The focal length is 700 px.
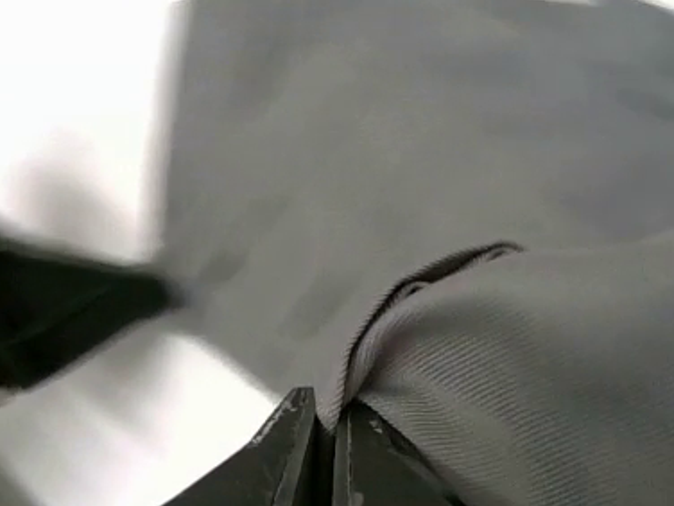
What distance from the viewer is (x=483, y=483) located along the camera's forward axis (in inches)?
4.79

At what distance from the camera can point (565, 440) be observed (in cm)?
12.8

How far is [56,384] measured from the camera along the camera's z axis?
0.43 metres

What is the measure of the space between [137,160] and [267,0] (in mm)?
115

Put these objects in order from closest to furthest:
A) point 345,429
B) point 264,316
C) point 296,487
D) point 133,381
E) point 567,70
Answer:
point 296,487, point 345,429, point 567,70, point 264,316, point 133,381

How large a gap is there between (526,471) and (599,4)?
209 mm

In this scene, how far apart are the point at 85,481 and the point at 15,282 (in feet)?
0.51

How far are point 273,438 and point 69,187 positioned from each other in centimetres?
35.8

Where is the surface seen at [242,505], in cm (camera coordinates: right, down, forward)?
(-1.2, 3.1, 8.4)

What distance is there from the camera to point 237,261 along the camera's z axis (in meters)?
0.35

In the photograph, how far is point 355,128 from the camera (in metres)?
0.31

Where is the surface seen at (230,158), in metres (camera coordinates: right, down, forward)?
(-0.053, -0.046, 0.357)

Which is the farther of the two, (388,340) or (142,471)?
(142,471)

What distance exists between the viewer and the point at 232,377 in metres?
0.36

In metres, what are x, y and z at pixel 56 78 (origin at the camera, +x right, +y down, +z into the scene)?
(-0.168, -0.103, 0.438)

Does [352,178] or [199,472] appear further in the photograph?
[199,472]

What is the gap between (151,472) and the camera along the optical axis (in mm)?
389

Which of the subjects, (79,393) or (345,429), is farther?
(79,393)

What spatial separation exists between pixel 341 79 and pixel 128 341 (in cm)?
19.2

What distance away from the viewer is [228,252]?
13.81 inches

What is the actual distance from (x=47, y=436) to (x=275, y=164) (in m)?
0.24

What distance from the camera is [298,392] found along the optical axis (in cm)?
14.2

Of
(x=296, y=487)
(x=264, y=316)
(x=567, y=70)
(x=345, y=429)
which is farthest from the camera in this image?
(x=264, y=316)
